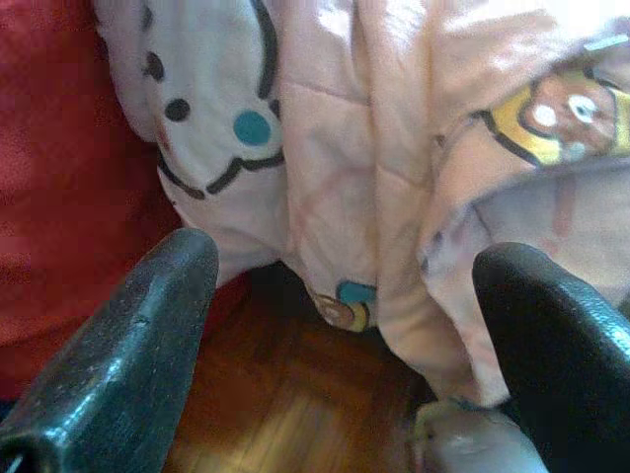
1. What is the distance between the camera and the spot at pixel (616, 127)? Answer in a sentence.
From the lens, the spot at pixel (616, 127) is about 172 mm away.
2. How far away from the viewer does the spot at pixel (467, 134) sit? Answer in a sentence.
Relative to the camera, the spot at pixel (467, 134) sits at a depth of 180 mm.
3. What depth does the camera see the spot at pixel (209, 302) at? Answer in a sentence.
Looking through the camera, the spot at pixel (209, 302) is about 101 mm away.
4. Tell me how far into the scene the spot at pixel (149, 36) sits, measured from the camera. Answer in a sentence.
The spot at pixel (149, 36) has a depth from the camera of 249 mm.
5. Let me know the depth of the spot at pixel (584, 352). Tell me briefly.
The depth of the spot at pixel (584, 352) is 63 mm.
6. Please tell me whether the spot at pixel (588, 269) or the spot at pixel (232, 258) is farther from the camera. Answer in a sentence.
Between the spot at pixel (232, 258) and the spot at pixel (588, 269), the one that lies farther from the camera is the spot at pixel (232, 258).
